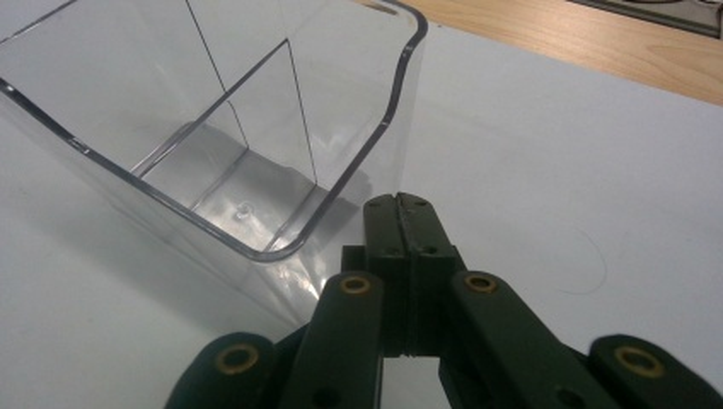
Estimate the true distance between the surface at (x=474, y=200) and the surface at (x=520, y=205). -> 0.8in
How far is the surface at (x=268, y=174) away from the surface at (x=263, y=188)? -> 0.3in
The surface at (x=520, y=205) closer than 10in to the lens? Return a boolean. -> true
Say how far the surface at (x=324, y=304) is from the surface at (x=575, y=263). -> 5.3in
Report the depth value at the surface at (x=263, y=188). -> 7.2in
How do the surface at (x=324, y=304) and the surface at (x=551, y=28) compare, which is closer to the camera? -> the surface at (x=324, y=304)
